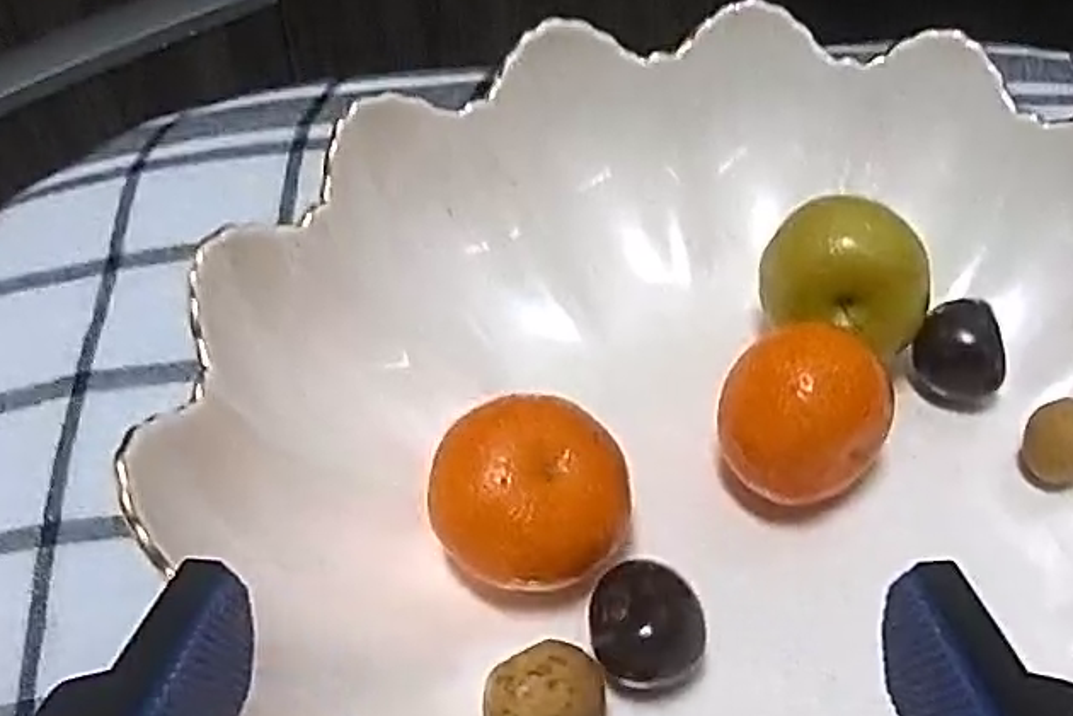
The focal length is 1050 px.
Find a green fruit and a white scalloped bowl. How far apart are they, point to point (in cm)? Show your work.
Green fruit: pixel (849, 261), depth: about 26.3 cm
White scalloped bowl: pixel (574, 230), depth: about 30.3 cm
Offset across the image: about 7.1 cm
Depth offset = 30.3 - 26.3 = 4.0 cm
Straight-line distance = sqrt(offset across the image^2 + depth offset^2) = sqrt(7.1^2 + 4.0^2) = 8.1 cm
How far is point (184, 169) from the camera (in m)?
0.367
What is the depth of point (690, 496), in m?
0.263
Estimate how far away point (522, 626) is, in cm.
23.8
